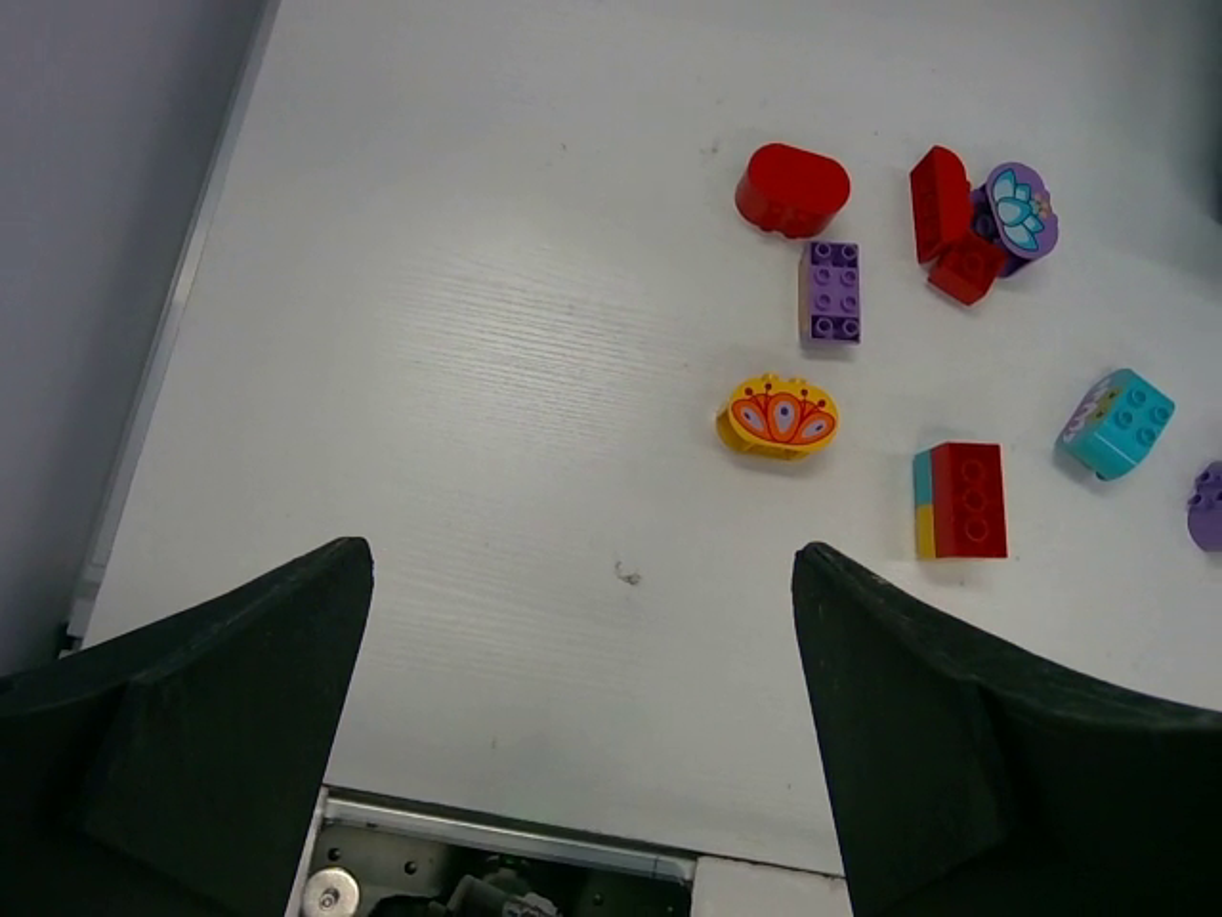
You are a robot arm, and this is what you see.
1. Sorting detections by x descending, would the purple brick seen at (829, 291) come before or after an object sitting exactly at the image centre?
a: after
b: before
b: before
2. Dragging the purple brick seen at (829, 291) to the left in the image: toward the centre or away from the centre?
a: away from the centre
b: toward the centre
b: toward the centre
